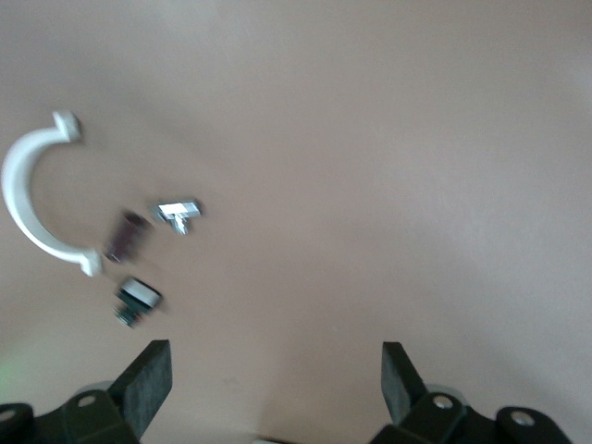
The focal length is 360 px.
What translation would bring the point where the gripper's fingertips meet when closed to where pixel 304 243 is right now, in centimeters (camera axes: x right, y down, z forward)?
(1.8, -3.9, 30.0)

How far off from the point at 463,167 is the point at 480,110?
67 mm

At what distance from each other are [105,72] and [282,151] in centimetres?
22.6

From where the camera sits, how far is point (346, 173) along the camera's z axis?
0.44 m

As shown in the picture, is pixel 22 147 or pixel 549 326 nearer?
pixel 22 147

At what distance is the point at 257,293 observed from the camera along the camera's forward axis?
0.48m

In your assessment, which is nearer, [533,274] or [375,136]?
[375,136]

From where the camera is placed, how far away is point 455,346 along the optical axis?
0.50m

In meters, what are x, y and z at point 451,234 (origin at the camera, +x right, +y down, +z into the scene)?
(0.195, 0.011, 0.455)

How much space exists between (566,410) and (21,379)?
0.81 meters

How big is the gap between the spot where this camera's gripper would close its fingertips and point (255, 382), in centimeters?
40.1

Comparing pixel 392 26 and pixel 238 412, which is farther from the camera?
pixel 238 412

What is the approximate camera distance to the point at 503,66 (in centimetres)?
40.1

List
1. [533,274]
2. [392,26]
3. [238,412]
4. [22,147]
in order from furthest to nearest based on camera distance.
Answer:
[238,412], [533,274], [22,147], [392,26]

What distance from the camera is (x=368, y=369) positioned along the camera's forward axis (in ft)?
1.68

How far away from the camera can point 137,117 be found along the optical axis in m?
0.43

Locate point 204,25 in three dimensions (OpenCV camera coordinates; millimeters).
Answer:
(-106, -225, 399)

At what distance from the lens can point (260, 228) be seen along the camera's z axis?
1.512 feet

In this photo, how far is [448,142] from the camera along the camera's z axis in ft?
1.40

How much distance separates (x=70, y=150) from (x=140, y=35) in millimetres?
164

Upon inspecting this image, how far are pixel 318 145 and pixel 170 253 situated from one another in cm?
23.9

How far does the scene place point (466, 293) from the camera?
0.48m

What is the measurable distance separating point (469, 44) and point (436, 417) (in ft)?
1.38

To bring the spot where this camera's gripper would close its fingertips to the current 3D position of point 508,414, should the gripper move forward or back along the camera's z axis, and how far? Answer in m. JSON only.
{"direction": "back", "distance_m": 0.067}

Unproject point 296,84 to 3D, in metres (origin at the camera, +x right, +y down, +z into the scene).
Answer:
(-0.003, -0.163, 0.413)

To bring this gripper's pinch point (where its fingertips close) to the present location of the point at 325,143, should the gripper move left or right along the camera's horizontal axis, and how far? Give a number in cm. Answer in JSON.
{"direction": "right", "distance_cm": 4.2}

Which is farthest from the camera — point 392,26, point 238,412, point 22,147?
point 238,412
